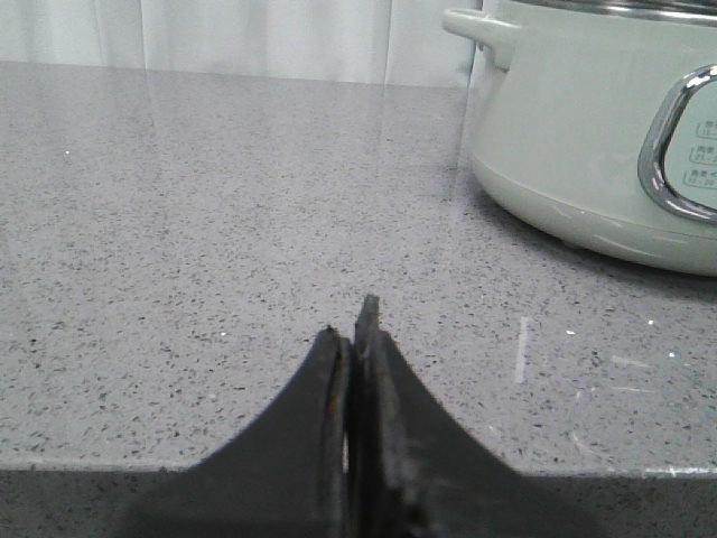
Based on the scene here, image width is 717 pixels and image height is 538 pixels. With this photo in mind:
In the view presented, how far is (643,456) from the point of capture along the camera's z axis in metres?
0.19

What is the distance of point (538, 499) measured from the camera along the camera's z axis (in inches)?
2.43

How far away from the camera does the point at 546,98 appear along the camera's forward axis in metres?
0.30

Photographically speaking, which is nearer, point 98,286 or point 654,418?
point 654,418

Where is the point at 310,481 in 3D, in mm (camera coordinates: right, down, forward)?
(-6, 27, 63)

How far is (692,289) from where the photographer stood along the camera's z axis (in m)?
0.30

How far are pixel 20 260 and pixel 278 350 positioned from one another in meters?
0.15

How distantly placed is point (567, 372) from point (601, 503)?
0.180ft

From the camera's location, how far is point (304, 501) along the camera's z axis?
0.06 metres

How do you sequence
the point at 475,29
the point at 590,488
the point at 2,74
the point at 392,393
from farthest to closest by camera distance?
the point at 2,74, the point at 475,29, the point at 590,488, the point at 392,393

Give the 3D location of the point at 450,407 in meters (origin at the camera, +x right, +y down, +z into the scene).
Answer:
(0.035, 0.062, 0.210)

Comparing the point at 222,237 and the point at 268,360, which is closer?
the point at 268,360

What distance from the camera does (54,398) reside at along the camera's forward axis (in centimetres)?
20.2

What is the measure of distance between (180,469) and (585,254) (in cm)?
25.3

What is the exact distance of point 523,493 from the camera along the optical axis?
0.06 metres

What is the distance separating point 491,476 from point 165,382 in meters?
0.17

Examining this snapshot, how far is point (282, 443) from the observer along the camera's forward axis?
7.3 centimetres

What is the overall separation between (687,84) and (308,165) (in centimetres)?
27.2

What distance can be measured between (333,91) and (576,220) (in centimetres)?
46.3

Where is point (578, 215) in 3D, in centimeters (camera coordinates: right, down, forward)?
(11.8, -1.5, 29.8)

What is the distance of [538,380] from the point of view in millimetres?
226

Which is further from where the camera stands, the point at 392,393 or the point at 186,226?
the point at 186,226

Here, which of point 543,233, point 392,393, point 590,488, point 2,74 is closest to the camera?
point 392,393
